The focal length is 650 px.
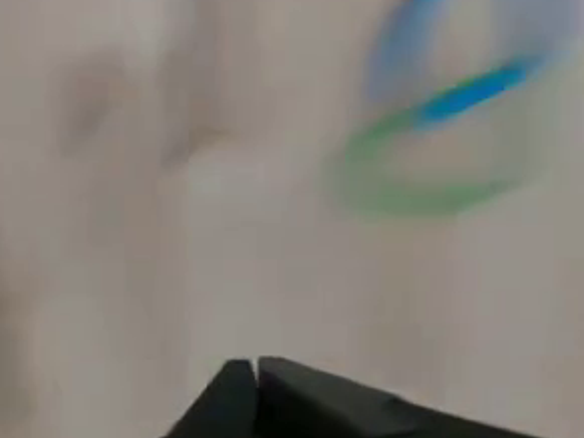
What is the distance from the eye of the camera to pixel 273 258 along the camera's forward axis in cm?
22.4

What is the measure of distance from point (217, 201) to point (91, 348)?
6.6cm

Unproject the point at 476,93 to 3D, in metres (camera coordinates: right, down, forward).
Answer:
(0.061, -0.042, 0.236)

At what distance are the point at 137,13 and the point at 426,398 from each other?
0.17 m

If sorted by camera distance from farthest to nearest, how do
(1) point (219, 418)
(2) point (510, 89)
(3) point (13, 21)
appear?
(2) point (510, 89) → (3) point (13, 21) → (1) point (219, 418)

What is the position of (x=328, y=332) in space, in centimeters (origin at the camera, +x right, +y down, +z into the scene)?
(1.2, 4.0, 23.2)

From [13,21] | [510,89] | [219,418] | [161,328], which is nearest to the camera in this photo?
[219,418]

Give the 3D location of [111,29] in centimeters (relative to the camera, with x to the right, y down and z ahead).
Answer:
(-5.7, -6.0, 20.4)

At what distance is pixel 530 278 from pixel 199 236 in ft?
0.40

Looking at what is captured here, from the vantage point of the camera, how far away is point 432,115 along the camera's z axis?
0.23 metres

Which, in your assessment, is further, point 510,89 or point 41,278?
point 510,89

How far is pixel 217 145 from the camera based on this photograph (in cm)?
21.6

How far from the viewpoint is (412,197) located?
23.4 centimetres

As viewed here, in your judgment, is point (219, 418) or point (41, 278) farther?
point (41, 278)

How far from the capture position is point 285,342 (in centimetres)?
22.9

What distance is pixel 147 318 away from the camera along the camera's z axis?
0.21 metres

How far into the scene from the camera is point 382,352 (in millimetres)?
238

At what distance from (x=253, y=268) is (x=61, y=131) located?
0.08 m

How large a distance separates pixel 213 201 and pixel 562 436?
0.534 ft

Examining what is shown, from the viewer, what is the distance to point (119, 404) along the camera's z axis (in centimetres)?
21.6

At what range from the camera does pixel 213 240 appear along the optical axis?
218mm

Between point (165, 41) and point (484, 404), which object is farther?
point (484, 404)

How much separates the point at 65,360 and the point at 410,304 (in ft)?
0.40
